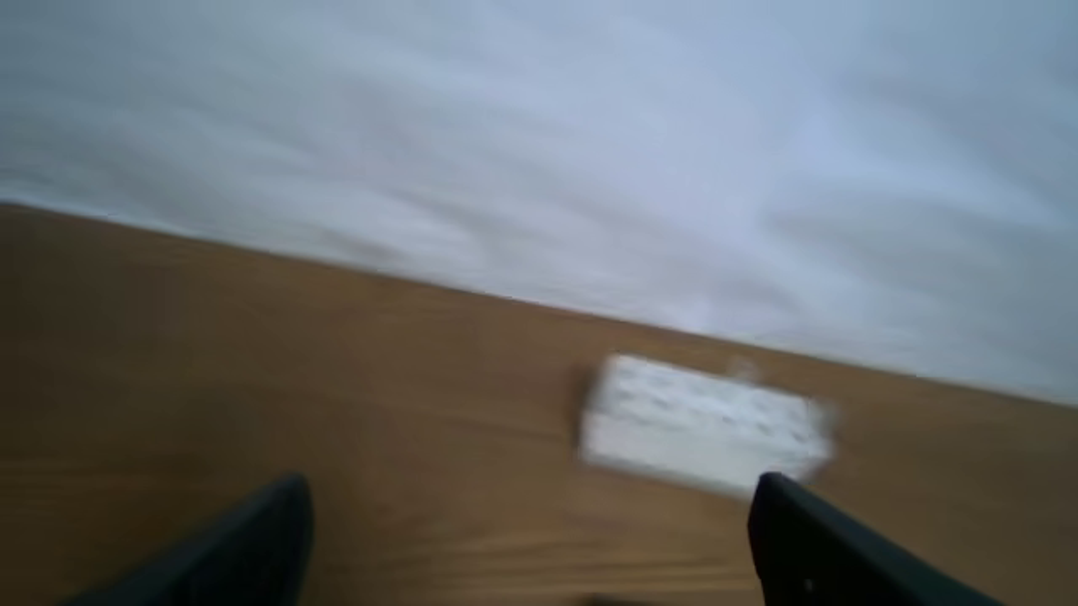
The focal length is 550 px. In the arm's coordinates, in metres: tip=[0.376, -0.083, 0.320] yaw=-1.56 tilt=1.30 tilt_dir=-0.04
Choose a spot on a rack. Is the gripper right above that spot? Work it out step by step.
Rack: at (704, 426)
Spot straight below the gripper: below the image
Offset right in the image ≈ 0.184 m
Offset up in the image ≈ 0.212 m
Image right, in the arm's axes = (cos(yaw), sin(yaw)) = (cos(-1.56), sin(-1.56)) = (0.011, -1.000)
Image up, in the arm's axes = (-sin(yaw), cos(yaw)) = (1.000, 0.011)
Move = offset right * image right + offset up * image up = 0.184 * (0.011, -1.000) + 0.212 * (1.000, 0.011) = (0.214, -0.182) m
Target = tip + move = (0.376, -0.083) + (0.214, -0.182) = (0.590, -0.265) m
Distance to move = sqrt(0.214^2 + (-0.182)^2) = 0.281 m
Lined up (within 0.02 m)? 0.281 >= 0.02, so no
